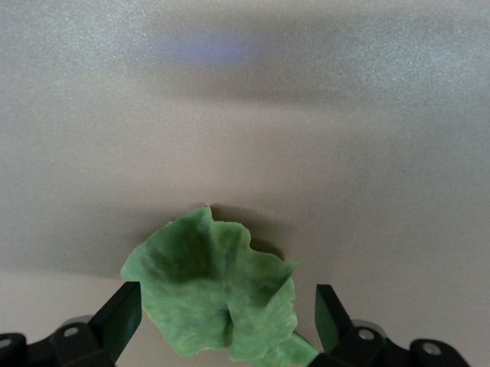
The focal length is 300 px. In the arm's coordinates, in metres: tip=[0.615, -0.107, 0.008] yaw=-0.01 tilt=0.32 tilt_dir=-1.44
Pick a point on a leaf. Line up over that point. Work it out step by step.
Leaf: pixel (210, 295)
Going straight down, the gripper lands at: (228, 298)
Error right in the picture ≈ -0.009 m
Error up in the picture ≈ 0.005 m
Picture right, in the arm's axes = (cos(yaw), sin(yaw)) = (cos(-0.01), sin(-0.01)) = (1.000, -0.010)
Picture up, in the arm's axes = (-sin(yaw), cos(yaw)) = (0.010, 1.000)
Move = error right × picture right + error up × picture up = -0.009 × (1.000, -0.010) + 0.005 × (0.010, 1.000) = (-0.009, 0.005) m
Goal = tip + move = (0.615, -0.107) + (-0.009, 0.005) = (0.606, -0.102) m
Distance to move = √((-0.009)² + 0.005²) = 0.010 m
Lined up before the move (within 0.02 m)? 0.010 < 0.02, so yes
